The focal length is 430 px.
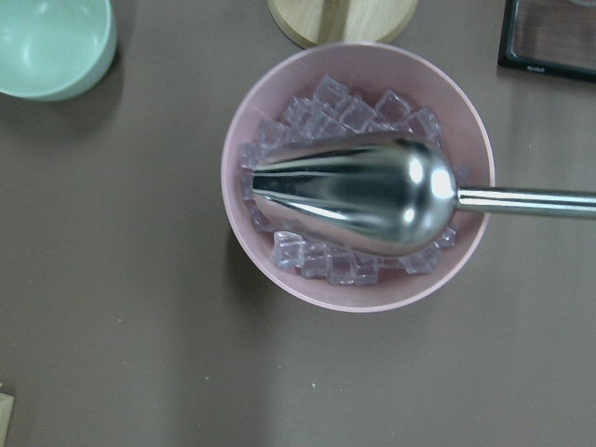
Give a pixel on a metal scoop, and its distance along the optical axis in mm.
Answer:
(355, 177), 300 mm

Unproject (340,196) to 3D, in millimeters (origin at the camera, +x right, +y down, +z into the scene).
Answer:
(29, -18, 303)

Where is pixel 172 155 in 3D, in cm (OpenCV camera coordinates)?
(-12.2, -6.5, 41.4)

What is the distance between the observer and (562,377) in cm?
39.4

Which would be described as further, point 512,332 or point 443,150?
point 512,332

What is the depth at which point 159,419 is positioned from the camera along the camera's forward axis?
39.3 centimetres

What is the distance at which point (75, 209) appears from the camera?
0.41 metres

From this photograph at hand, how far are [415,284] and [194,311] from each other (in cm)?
20.4

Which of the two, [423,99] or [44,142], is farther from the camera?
[44,142]

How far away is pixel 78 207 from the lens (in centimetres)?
41.0

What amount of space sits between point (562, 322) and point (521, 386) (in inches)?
2.76

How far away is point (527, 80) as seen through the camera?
0.42 meters

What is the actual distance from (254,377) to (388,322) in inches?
5.27

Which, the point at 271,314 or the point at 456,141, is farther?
the point at 271,314

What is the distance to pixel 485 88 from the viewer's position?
16.45 inches

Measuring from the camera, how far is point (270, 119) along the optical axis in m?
0.35

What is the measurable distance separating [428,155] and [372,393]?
226mm

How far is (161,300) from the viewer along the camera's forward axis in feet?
1.32
